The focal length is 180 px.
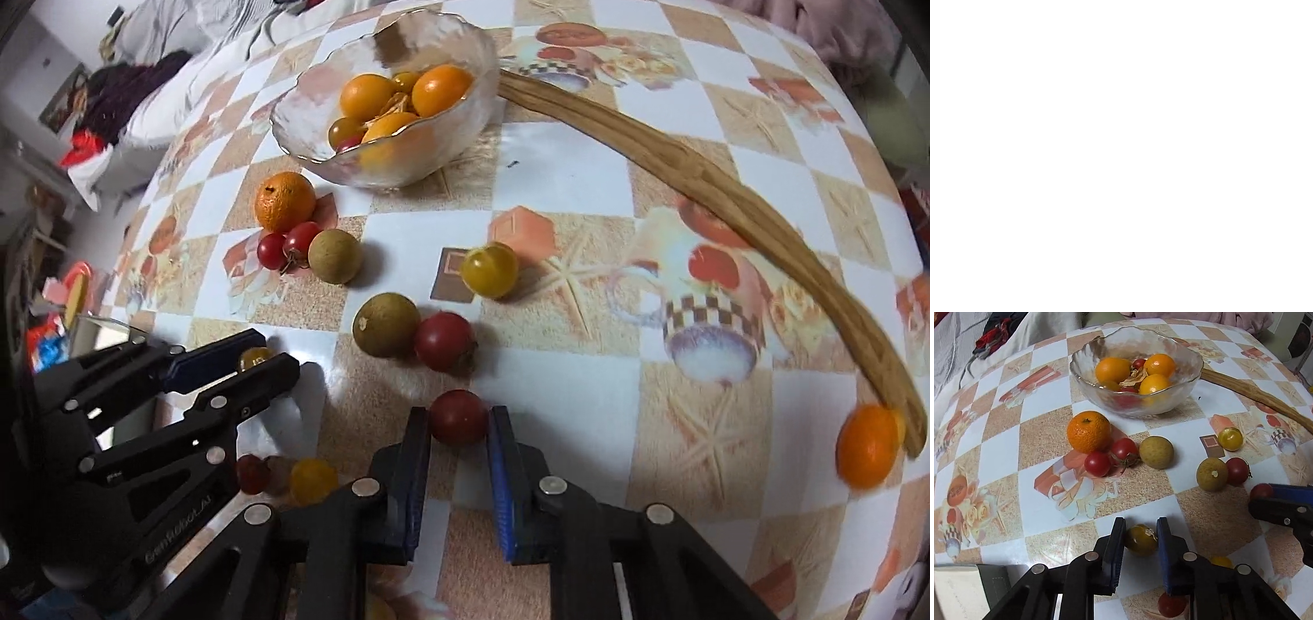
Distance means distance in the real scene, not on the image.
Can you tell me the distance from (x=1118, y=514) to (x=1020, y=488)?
96mm

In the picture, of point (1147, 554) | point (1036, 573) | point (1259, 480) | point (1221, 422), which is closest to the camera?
point (1036, 573)

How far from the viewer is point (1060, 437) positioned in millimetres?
166

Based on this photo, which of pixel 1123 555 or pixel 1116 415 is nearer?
pixel 1123 555

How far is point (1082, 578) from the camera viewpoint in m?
0.063

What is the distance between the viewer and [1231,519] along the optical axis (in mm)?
121

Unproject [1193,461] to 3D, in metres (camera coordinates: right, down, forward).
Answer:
(0.061, -0.005, 0.146)

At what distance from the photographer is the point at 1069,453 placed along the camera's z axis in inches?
6.20

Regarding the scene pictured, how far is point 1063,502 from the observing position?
0.453ft

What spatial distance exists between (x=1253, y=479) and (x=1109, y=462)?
133mm

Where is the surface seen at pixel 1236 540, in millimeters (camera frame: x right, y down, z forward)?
(91, 60, 113)

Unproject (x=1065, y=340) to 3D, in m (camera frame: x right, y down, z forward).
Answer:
(-0.114, -0.233, 0.256)

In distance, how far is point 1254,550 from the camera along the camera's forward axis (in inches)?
4.20

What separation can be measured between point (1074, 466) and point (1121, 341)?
0.532ft

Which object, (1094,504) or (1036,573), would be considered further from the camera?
(1094,504)

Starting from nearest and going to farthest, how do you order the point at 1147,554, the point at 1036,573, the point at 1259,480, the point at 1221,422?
the point at 1036,573 → the point at 1147,554 → the point at 1259,480 → the point at 1221,422

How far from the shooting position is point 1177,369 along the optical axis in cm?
16.9

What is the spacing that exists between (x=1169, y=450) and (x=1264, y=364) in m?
0.324

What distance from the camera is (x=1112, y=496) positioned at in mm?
138

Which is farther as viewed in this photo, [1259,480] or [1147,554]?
[1259,480]

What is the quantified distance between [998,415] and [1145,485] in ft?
0.718

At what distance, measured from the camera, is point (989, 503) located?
0.142m

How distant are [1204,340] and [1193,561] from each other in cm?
35.9
